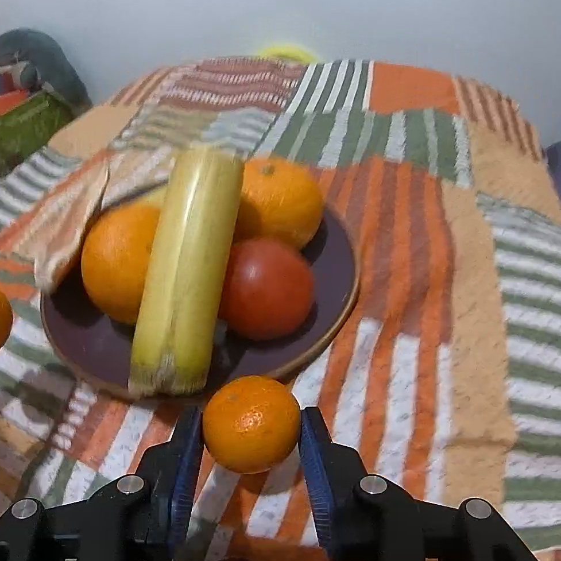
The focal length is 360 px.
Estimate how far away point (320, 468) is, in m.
0.086
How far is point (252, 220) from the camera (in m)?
0.182
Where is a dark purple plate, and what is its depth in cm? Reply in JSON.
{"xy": [84, 336], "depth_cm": 18.2}
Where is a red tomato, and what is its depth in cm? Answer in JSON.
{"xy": [269, 287], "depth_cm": 15.7}
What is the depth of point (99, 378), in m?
0.157
